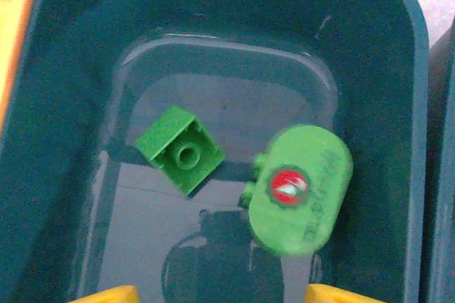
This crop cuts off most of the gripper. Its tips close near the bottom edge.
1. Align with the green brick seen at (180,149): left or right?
Easy: left.
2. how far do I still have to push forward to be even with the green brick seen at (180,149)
About 0.083 m along the axis.
